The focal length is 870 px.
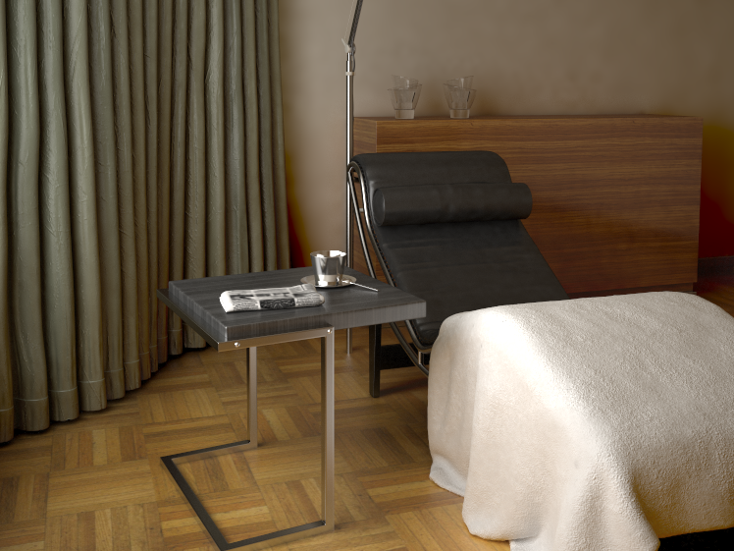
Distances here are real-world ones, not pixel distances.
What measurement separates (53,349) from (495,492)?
1.42 meters

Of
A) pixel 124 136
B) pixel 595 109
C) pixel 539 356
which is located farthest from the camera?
pixel 595 109

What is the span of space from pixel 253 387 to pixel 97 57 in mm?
1140

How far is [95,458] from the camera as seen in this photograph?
254 cm

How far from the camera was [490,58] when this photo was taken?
4.17m

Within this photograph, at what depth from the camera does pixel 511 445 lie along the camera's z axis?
79.5 inches

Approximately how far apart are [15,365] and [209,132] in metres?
1.16

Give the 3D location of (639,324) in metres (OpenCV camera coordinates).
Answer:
(0.64, 0.11, 2.07)

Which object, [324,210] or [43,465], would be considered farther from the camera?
[324,210]

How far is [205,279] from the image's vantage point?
2396 millimetres

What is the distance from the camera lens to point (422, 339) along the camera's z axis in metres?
2.62

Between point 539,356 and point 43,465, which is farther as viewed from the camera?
point 43,465

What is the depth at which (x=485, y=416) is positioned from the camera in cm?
208

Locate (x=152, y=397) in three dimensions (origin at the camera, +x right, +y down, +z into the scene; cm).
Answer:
(-72, 40, 300)

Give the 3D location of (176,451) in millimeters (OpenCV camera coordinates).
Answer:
(-547, 498, 2582)

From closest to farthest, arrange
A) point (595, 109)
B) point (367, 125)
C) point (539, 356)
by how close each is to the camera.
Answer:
point (539, 356), point (367, 125), point (595, 109)

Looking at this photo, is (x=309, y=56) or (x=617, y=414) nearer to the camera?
(x=617, y=414)

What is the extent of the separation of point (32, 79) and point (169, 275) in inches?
41.2

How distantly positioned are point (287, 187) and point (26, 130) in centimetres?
162

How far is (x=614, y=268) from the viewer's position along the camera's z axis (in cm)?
411

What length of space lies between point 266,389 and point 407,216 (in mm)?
778

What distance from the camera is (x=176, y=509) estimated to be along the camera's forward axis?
2.25 m

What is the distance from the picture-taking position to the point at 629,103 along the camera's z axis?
4468 mm
